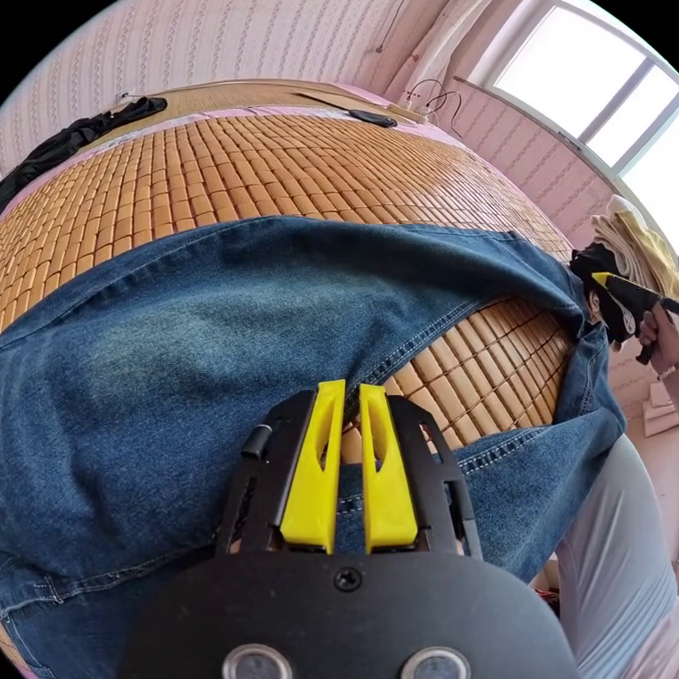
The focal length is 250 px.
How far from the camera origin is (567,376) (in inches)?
11.24

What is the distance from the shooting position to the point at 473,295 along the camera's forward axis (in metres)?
0.30

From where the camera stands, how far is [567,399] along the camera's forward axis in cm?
26.2

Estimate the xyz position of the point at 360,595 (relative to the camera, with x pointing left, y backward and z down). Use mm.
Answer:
(-3, -35, 53)

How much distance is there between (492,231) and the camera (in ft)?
1.42

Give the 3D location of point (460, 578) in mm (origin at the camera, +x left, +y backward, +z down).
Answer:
(-27, -35, 52)

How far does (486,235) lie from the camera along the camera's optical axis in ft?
1.32

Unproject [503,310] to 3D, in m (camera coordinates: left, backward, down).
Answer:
(-0.239, -0.322, -0.050)

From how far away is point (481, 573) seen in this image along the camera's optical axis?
3.5cm

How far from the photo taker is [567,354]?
33.2cm

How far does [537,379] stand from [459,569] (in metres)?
0.34

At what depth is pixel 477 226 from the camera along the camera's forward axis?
42.9 cm

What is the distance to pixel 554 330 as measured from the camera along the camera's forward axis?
0.35m
